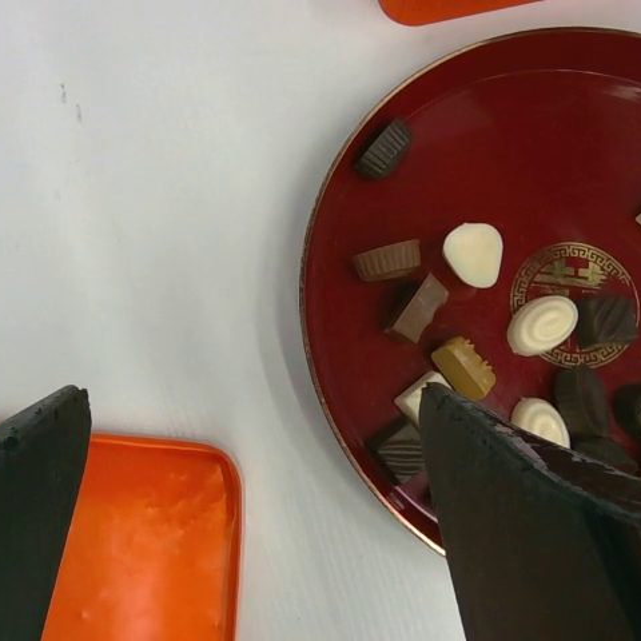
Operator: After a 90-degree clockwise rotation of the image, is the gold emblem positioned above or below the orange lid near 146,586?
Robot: Below.
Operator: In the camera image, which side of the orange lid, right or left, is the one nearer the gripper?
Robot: Right.
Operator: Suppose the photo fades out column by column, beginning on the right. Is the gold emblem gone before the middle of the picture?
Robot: Yes.
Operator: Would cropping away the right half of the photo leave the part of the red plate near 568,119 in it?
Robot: No.
